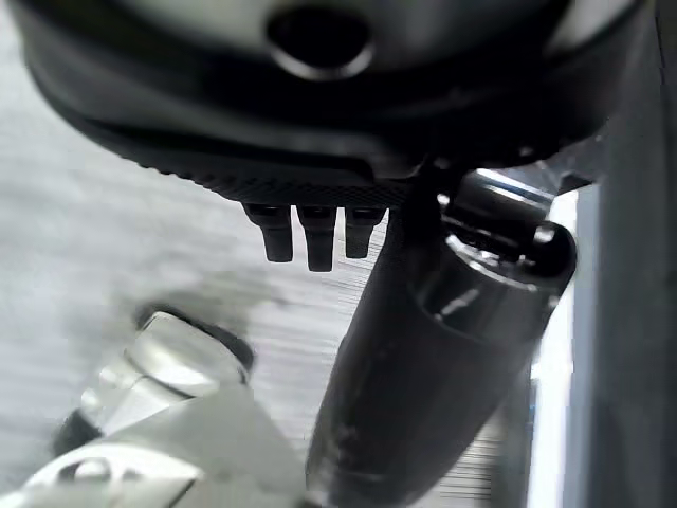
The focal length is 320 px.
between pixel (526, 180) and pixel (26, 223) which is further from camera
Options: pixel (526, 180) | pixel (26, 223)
pixel (26, 223)
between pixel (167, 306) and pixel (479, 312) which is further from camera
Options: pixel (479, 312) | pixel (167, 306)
pixel (167, 306)
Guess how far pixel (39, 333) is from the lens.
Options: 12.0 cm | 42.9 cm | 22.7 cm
42.9 cm
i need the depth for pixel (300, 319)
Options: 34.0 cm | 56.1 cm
56.1 cm
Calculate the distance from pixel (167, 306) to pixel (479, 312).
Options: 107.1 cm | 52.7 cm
52.7 cm
